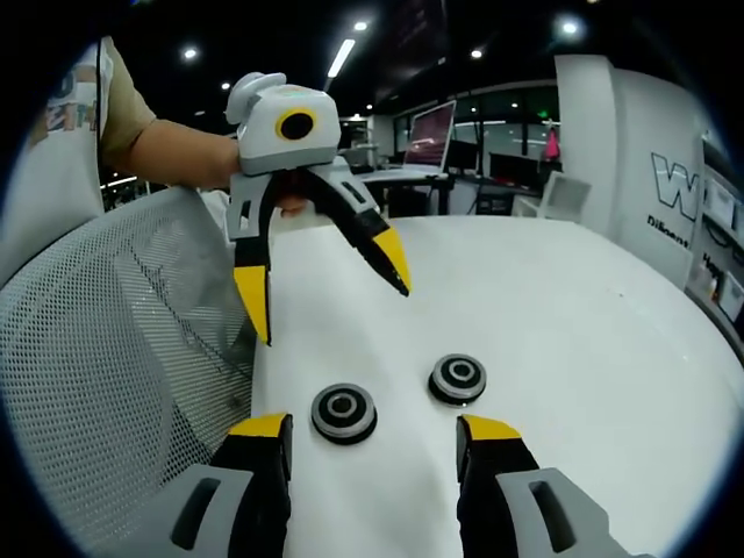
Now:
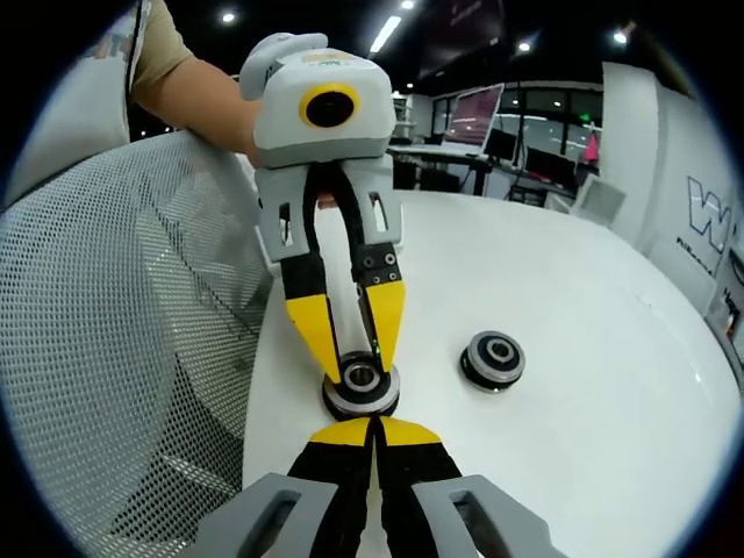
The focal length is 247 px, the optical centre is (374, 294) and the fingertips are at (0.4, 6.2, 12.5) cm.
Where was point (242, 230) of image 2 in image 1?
[221, 276]
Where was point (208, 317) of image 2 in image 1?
[197, 360]
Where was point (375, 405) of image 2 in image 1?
[354, 427]
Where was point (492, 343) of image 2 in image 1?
[454, 365]
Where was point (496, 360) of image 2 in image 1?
[459, 380]
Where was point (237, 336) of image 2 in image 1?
[227, 377]
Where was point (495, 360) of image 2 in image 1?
[458, 380]
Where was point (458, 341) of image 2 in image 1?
[425, 366]
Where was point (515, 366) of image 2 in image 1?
[477, 382]
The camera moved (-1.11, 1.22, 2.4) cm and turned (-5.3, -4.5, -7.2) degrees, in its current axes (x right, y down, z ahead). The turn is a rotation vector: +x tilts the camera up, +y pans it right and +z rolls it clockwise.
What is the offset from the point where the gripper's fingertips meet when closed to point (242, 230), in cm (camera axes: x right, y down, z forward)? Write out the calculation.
Same point in image 1: (221, 276)
Lens distortion: too large to triangulate
Depth by eye ≈ 23.0 cm
Right of the camera ≈ -14.2 cm
Down from the camera ≈ -6.9 cm
Offset = (right, down, depth) − fingertips = (-14.2, -6.9, 23.0) − (0.4, 6.2, 12.5) = (-14.6, -13.1, 10.5) cm
Would closing now pinch that exact spot? no
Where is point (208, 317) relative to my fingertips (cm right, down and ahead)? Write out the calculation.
Same point in image 1: (197, 360)
Lens distortion: too large to triangulate
Depth by eye ≈ 16.1 cm
Right of the camera ≈ -13.0 cm
Down from the camera ≈ 1.8 cm
Offset = (right, down, depth) − fingertips = (-13.0, 1.8, 16.1) − (0.4, 6.2, 12.5) = (-13.4, -4.4, 3.6) cm
Would closing now pinch that exact spot? no
